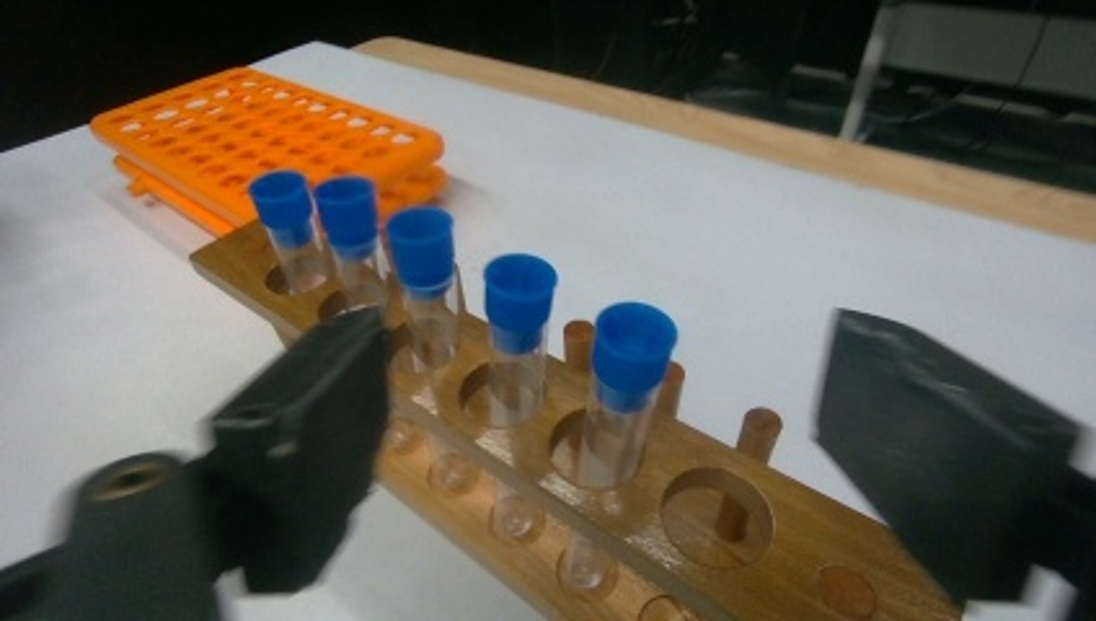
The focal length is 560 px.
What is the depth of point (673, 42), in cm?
180.5
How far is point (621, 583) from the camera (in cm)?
17.7
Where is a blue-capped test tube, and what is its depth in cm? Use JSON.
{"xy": [634, 327], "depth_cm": 11.5}
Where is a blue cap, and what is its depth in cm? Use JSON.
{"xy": [518, 275], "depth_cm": 12.8}
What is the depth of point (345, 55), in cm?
60.3
